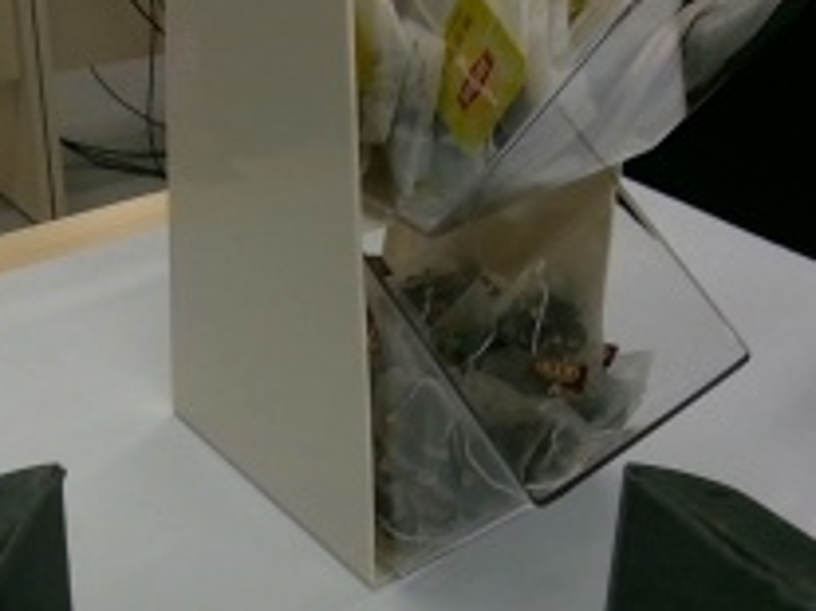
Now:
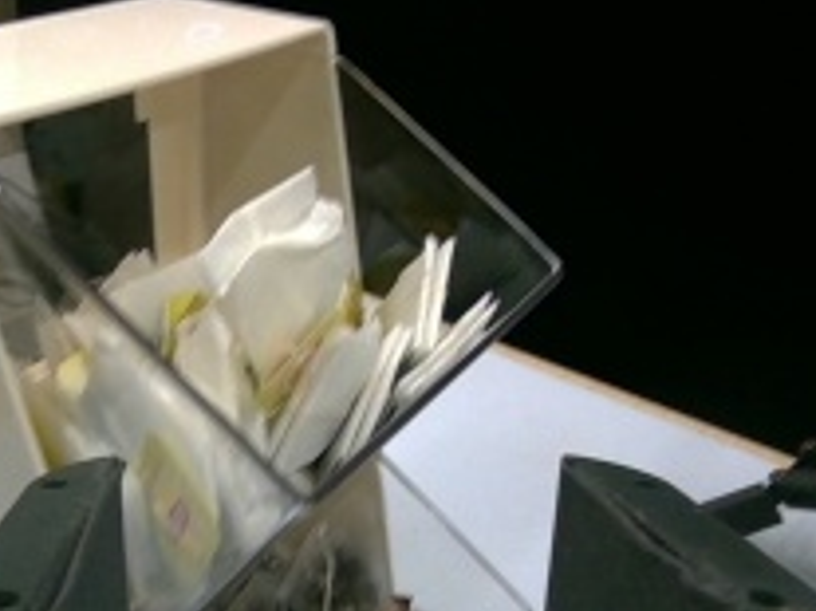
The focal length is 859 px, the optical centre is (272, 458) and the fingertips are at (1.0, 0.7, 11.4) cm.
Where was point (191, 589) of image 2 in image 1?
[471, 160]
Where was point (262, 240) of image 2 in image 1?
out of view
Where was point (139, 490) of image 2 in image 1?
[443, 50]
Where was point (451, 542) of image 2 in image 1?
[677, 280]
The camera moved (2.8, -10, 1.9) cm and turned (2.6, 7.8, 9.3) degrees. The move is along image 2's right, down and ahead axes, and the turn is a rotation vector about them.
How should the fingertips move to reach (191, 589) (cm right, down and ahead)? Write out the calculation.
Match in image 1: (471, 160)
Lens distortion: small
Corrected for the turn = (471, 160) rotated by (-2.6, -7.8, -9.3) degrees = (304, 190)
Parallax in y = 190 - 589 = -399 px
Pixels from centre = 190 - 458 = -268 px
Depth = (focal length * move down - pixels from centre * move ahead) / parallax = (859 * (-10) - (-268) * 1.9) / (-399) = (-8590 - (-509.2)) / (-399) = -8080.8 / (-399) = 20.3 cm
Right of the camera = (x - centre x) * depth / focal length = (191 - 272) * 20.3 / 859 = -1.9 cm
Down from the camera = (y - centre y) * depth / focal length = (589 - 458) * 20.3 / 859 = 3.1 cm
From the fingertips = (right, down, depth) - fingertips = (-1.9, 3.1, 20.3) - (1.0, 0.7, 11.4) = (-2.9, 2.4, 8.9) cm
If I closed now, would that point be between the fingertips? no
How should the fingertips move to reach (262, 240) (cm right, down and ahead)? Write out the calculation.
Match in image 1: out of view, so can't triangulate
Depth by eye ≈ 18.8 cm
Right of the camera = (x - centre x) * depth / focal length = (262 - 272) * 18.8 / 859 = -0.2 cm
Down from the camera = (y - centre y) * depth / focal length = (240 - 458) * 18.8 / 859 = -4.8 cm
From the fingertips = (right, down, depth) - fingertips = (-0.2, -4.8, 18.8) - (1.0, 0.7, 11.4) = (-1.2, -5.5, 7.4) cm
If I closed now, would that point be between the fingertips? no
